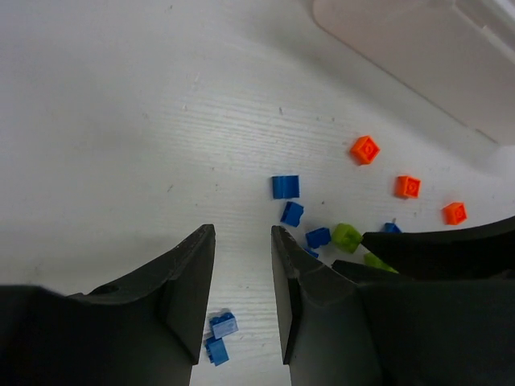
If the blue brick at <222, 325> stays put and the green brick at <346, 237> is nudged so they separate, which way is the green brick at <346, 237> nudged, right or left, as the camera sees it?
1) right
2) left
1)

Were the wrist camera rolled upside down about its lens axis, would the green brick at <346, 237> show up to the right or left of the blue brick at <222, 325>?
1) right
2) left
2)

